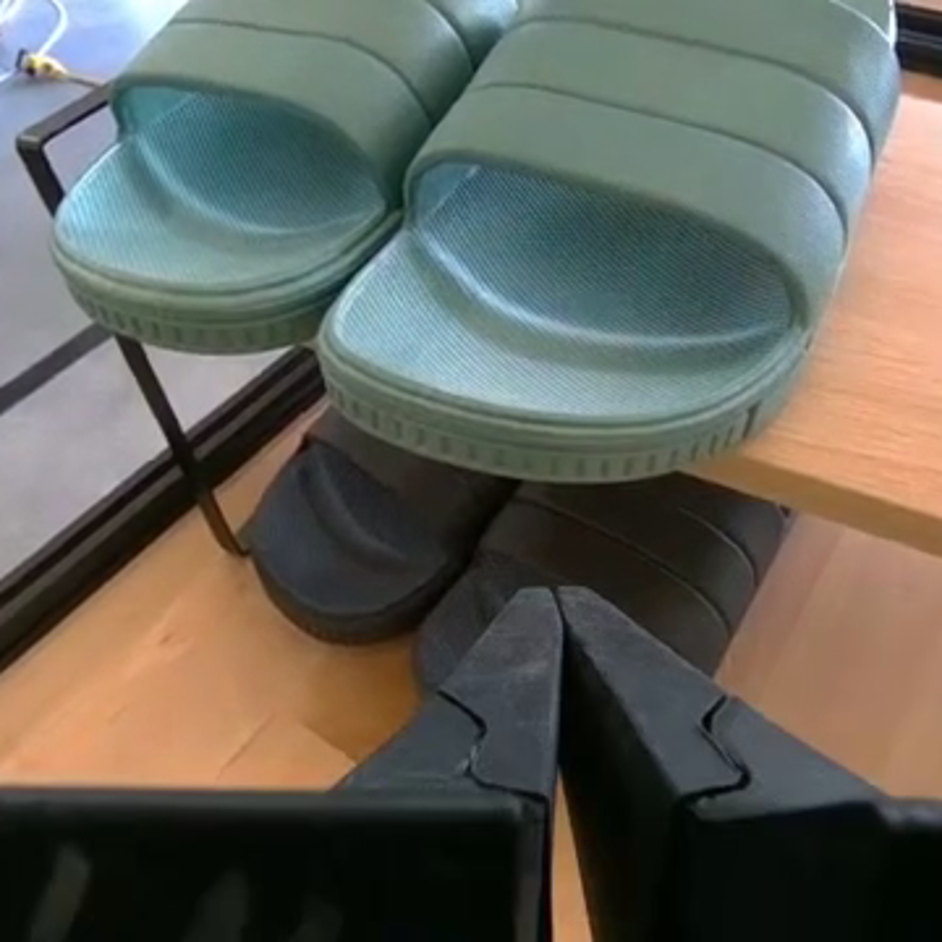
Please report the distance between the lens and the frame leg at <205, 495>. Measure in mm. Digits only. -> 351
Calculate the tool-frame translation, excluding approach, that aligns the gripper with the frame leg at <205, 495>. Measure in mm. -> 124 to the left, then 71 down
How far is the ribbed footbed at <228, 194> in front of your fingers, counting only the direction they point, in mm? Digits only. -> 126
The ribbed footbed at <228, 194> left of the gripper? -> yes
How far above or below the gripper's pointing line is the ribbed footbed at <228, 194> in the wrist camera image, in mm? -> 50 up
